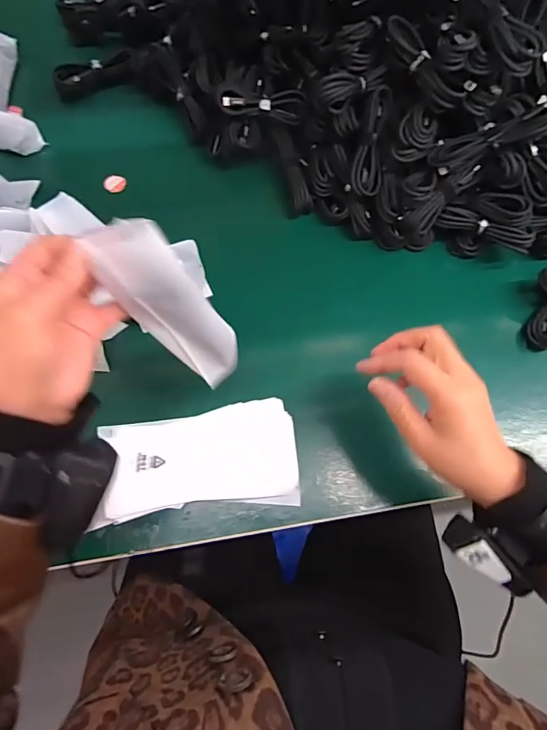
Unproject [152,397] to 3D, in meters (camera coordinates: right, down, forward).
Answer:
(-0.135, 0.037, 0.476)

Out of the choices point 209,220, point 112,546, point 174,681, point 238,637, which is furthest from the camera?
point 209,220

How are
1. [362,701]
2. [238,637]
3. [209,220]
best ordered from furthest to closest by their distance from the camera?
[209,220] > [238,637] > [362,701]

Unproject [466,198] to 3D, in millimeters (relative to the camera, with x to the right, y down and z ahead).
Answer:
(211, -182, 466)

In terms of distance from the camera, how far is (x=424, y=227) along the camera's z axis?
463 millimetres

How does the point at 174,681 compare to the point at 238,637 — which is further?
the point at 238,637

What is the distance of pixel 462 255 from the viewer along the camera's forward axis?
1.621 feet

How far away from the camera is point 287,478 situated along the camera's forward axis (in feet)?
1.322

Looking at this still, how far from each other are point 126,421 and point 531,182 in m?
0.490

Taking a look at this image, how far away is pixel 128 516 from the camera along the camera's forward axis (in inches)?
15.16

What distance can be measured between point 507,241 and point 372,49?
249 millimetres

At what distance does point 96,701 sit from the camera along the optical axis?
24.5cm

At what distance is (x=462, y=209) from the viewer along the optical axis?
0.470 m

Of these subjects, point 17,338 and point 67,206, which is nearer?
point 17,338

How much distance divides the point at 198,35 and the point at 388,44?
236 millimetres

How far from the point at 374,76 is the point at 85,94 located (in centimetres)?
37.1

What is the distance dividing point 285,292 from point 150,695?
16.05 inches

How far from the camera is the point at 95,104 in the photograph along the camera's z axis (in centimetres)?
56.3

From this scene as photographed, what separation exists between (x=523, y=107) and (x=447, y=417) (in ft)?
1.138

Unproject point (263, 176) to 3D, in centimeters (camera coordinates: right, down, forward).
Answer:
(-1.2, -23.0, 52.1)

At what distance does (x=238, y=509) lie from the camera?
0.399 meters

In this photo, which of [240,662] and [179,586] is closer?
[240,662]

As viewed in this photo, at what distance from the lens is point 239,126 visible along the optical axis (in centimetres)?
48.0
